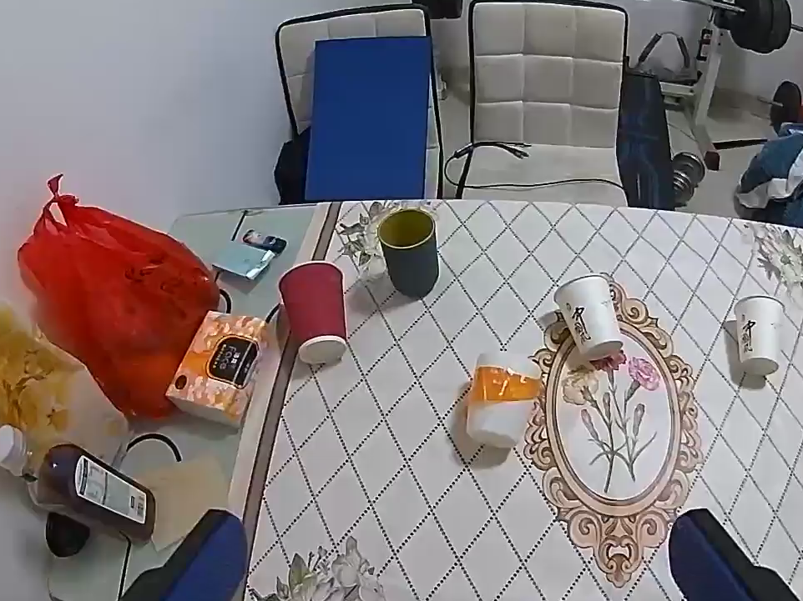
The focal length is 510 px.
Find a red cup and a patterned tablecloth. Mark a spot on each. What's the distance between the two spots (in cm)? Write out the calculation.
Red cup: pixel (314, 313), depth ≈ 62.1 cm
Patterned tablecloth: pixel (421, 547), depth ≈ 53.0 cm
Difference in the image plane ≈ 29.8 cm
Depth difference = 62.1 − 53.0 = 9.1 cm
Total distance = √(difference in the image plane² + depth difference²) = √(29.8² + 9.1²) = 31.2 cm
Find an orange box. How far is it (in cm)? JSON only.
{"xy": [224, 365], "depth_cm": 60.1}
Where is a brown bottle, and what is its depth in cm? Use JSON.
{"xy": [91, 493], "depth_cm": 43.2}
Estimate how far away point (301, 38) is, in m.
1.105
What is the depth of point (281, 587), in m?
0.509
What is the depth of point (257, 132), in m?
1.117
